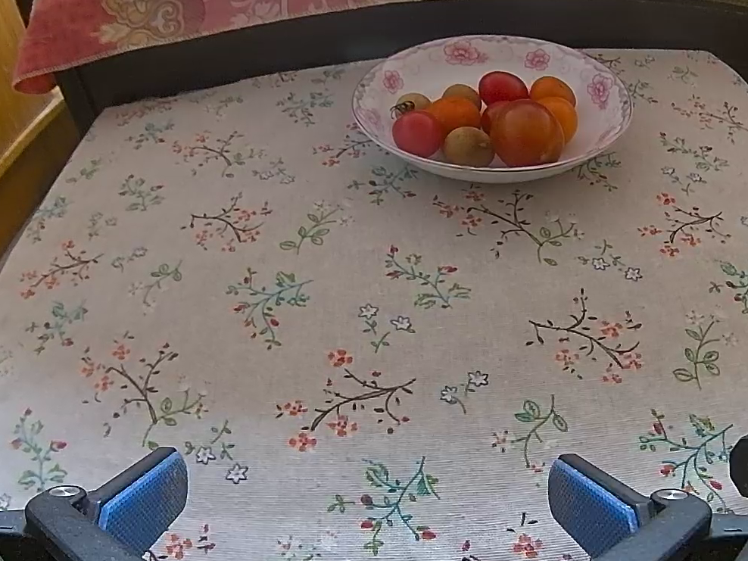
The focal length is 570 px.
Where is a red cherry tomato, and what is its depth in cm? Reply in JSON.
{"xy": [417, 132], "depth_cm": 31.1}
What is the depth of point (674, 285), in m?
0.262
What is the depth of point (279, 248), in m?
0.315
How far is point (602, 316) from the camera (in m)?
0.258
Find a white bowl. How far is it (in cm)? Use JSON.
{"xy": [425, 67], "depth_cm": 39.0}
